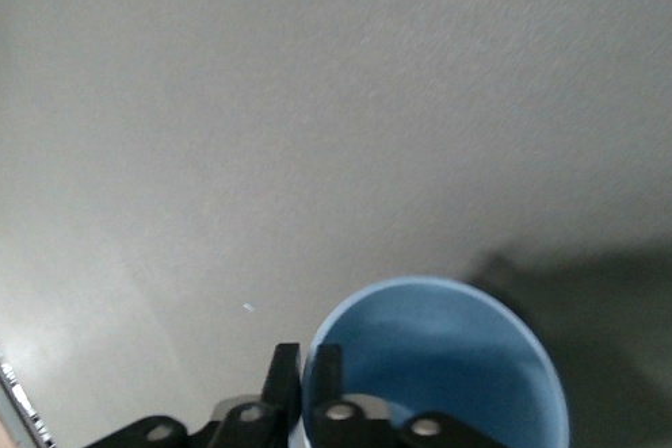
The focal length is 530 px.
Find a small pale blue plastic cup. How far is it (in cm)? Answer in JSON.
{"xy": [430, 343], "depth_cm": 18.4}
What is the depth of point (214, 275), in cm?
32.9
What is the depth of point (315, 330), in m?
0.280
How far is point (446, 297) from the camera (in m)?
0.167
